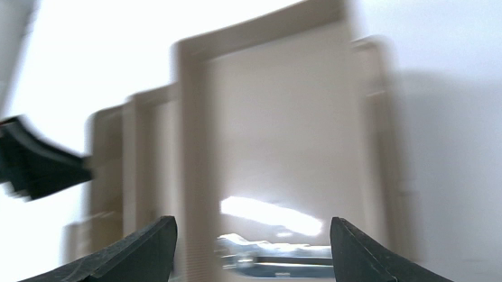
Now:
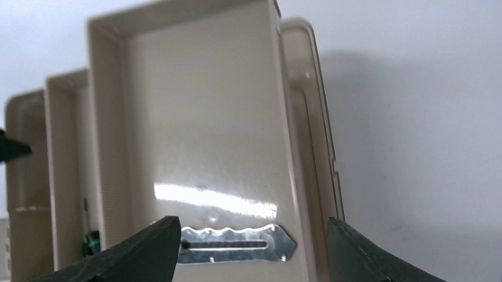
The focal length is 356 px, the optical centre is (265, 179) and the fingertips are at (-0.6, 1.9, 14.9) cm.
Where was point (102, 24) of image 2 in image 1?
[188, 46]
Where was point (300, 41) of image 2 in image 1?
[378, 63]
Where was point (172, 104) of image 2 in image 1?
[249, 122]
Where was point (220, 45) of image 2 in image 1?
[299, 65]
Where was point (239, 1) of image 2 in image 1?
[318, 23]
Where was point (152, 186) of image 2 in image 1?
[224, 200]
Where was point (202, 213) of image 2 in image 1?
[272, 228]
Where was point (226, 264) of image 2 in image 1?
[296, 280]
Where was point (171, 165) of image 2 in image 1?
[243, 180]
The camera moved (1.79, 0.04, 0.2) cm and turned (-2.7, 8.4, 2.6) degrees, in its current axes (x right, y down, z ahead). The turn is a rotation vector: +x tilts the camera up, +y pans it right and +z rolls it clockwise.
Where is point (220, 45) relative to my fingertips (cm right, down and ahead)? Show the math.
Match in image 1: (299, 65)
Lens distortion: small
Corrected for the turn = (299, 65) rotated by (2.7, -8.4, -2.6) degrees = (241, 46)
Parallax in x = 241 - 220 = 21 px
Pixels from centre = 241 - 265 = -24 px
Depth = (focal length * move right - pixels from centre * move ahead) / parallax = (356 * 1.79 - (-24) * 0.2) / 21 = (637.24 - (-4.8)) / 21 = 642.04 / 21 = 30.6 cm
Right of the camera = (x - centre x) * depth / focal length = (220 - 265) * 30.6 / 356 = -3.9 cm
Down from the camera = (y - centre y) * depth / focal length = (45 - 179) * 30.6 / 356 = -11.5 cm
From the fingertips = (right, down, depth) - fingertips = (-3.9, -11.5, 30.6) - (-0.6, 1.9, 14.9) = (-3.3, -13.4, 15.7) cm
Would closing now pinch that exact spot? no
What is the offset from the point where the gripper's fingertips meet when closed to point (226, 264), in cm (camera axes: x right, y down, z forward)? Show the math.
Match in image 1: (296, 280)
Lens distortion: small
Corrected for the turn = (296, 280) rotated by (2.7, -8.4, -2.6) degrees = (248, 262)
Parallax in x = 248 - 226 = 22 px
Pixels from centre = 248 - 265 = -17 px
Depth = (focal length * move right - pixels from centre * move ahead) / parallax = (356 * 1.79 - (-17) * 0.2) / 22 = (637.24 - (-3.4)) / 22 = 640.64 / 22 = 29.1 cm
Right of the camera = (x - centre x) * depth / focal length = (226 - 265) * 29.1 / 356 = -3.2 cm
Down from the camera = (y - centre y) * depth / focal length = (264 - 179) * 29.1 / 356 = 6.9 cm
From the fingertips = (right, down, depth) - fingertips = (-3.2, 6.9, 29.1) - (-0.6, 1.9, 14.9) = (-2.6, 5.0, 14.2) cm
Would closing now pinch that exact spot? no
